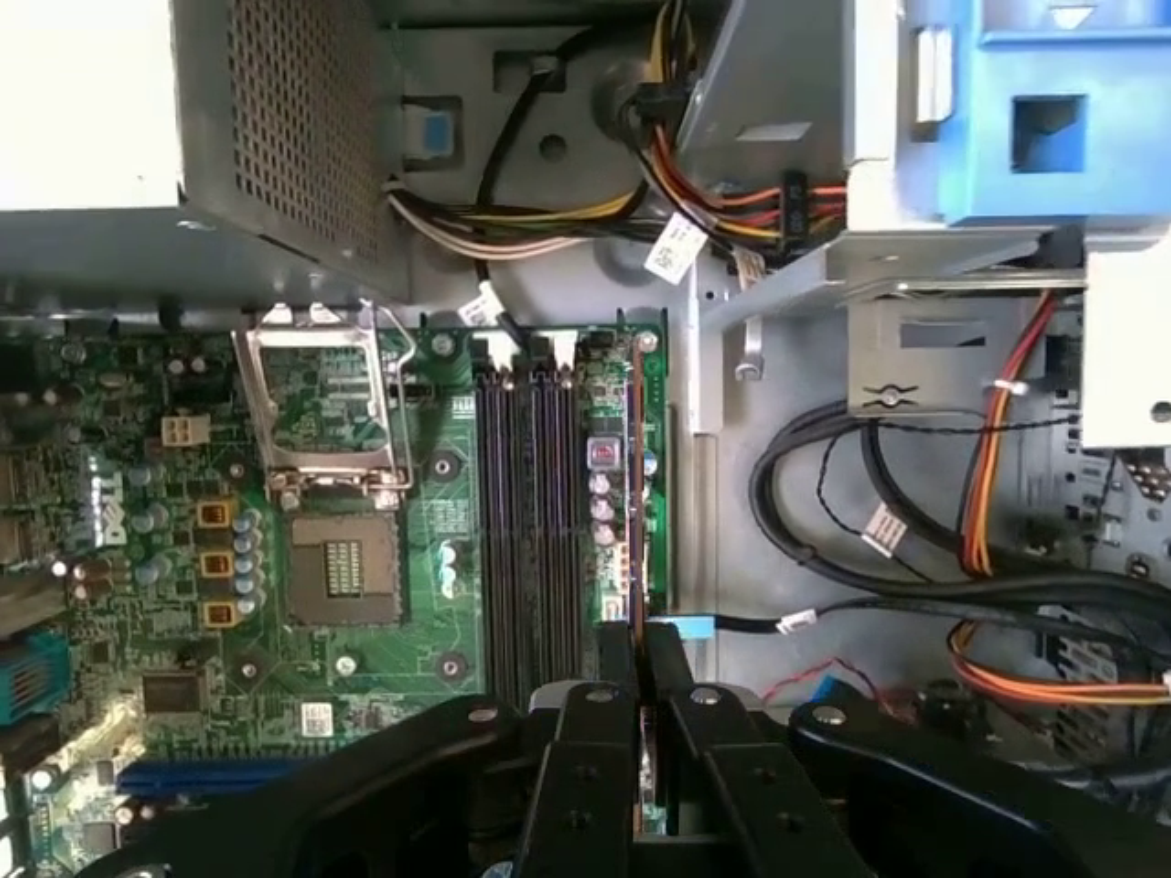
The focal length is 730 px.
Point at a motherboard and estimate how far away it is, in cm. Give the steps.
Location: (269, 608)
Edges: (62, 606), (666, 590)
Span in pixels = √((666 - 62)² + (606 - 590)²) = 604 px
True span ≈ 22.2 cm
Distance from the camera = focal length · true span / span in pixels = 730 · 22.2 / 604 = 26.8 cm
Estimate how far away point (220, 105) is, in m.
0.125
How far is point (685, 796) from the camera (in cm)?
10.8
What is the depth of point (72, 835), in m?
0.271
